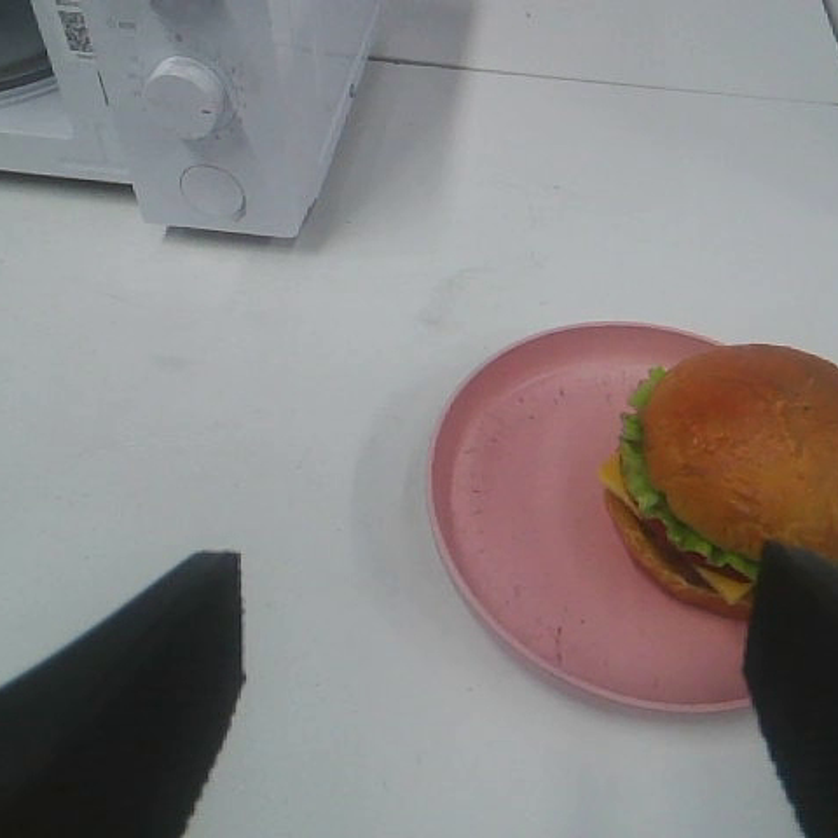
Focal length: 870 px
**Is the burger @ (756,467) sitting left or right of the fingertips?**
right

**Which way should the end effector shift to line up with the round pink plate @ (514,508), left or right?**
right

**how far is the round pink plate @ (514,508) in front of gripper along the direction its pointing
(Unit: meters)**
0.264

